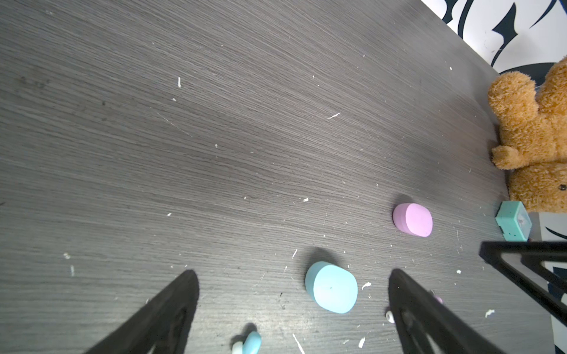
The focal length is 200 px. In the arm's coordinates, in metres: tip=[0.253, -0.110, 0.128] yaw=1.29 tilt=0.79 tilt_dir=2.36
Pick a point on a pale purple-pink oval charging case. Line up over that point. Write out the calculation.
Pale purple-pink oval charging case: pixel (412, 215)
Going straight down, the gripper lands at: (238, 247)
Gap right in the picture ≈ 0.229 m
Gap up in the picture ≈ 0.028 m
Picture right, in the arm's axes = (cos(yaw), sin(yaw)) = (cos(1.29), sin(1.29)) = (0.277, 0.961)
Picture up, in the arm's axes = (-sin(yaw), cos(yaw)) = (-0.961, 0.277)
Move = gap right × picture right + gap up × picture up = 0.229 × (0.277, 0.961) + 0.028 × (-0.961, 0.277) = (0.037, 0.228) m
Goal = tip + move = (0.253, -0.110) + (0.037, 0.228) = (0.290, 0.118) m
Distance to move = √(0.037² + 0.228²) = 0.231 m
Already lined up (within 0.02 m)? 0.231 ≥ 0.02, so no
